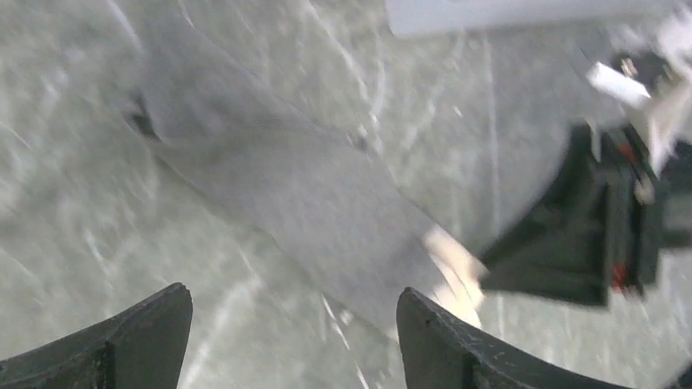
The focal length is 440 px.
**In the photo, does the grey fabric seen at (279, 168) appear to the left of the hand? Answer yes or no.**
yes

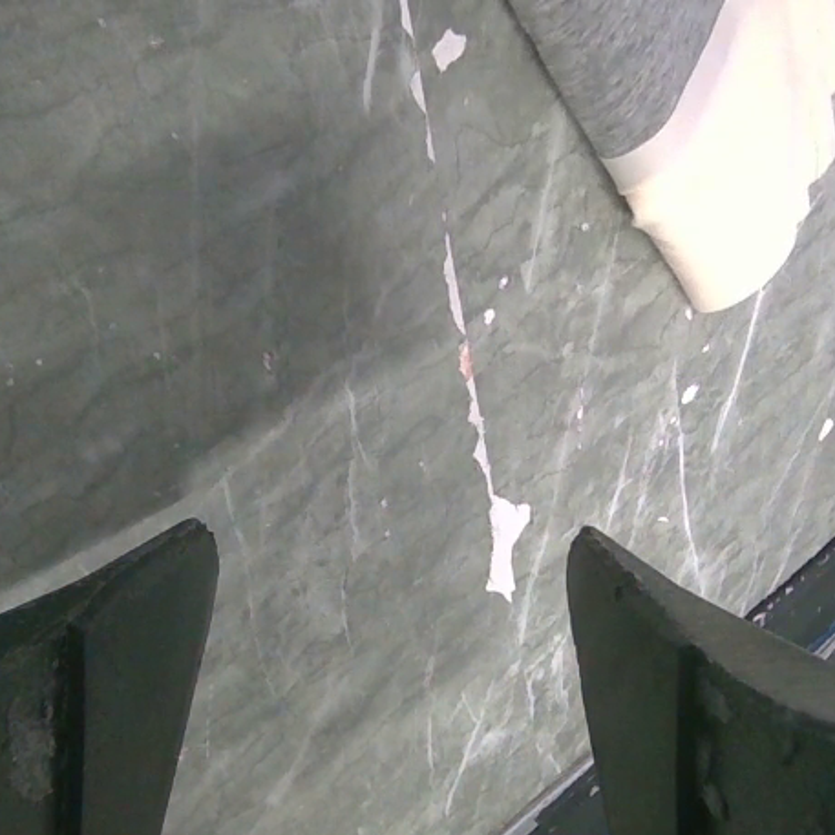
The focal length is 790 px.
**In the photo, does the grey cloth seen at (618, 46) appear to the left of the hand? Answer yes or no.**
no

